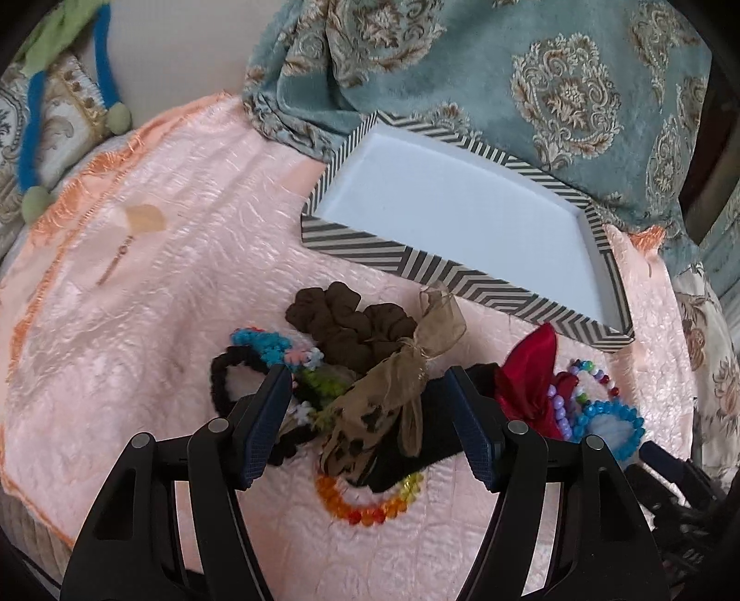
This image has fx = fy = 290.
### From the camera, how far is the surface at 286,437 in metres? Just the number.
0.136

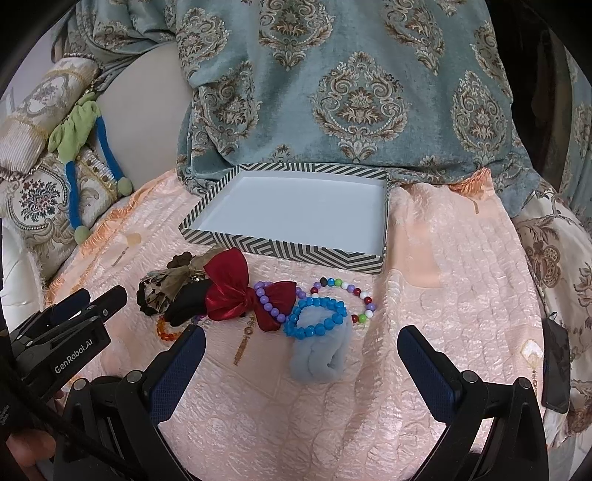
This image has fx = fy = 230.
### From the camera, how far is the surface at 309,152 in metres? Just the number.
0.458

